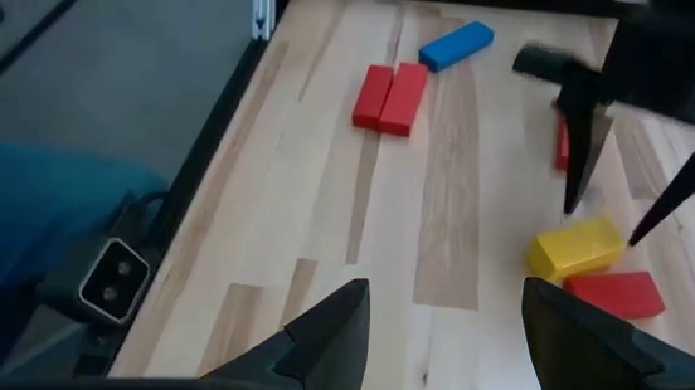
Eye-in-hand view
Measured from the camera's view, what's the offset of the blue block near 460,43 from the red block near 404,98 in left/right, up/down and forward/back? Report lengths in millimetres.
Answer: Right 59 mm; up 76 mm; forward 53 mm
Pretend the robot grabs the red block near 404,98 and brings it to the yellow block near 574,250. Does the gripper carry it left or right in the frame?
Answer: Right
which direction in depth does the blue block near 460,43 travel to get to the yellow block near 574,250: farther from the camera or closer to it?
Answer: Closer
The red block near 404,98 remains still. In the picture, must the yellow block near 574,250 travel down or up to get to it?
Answer: Up
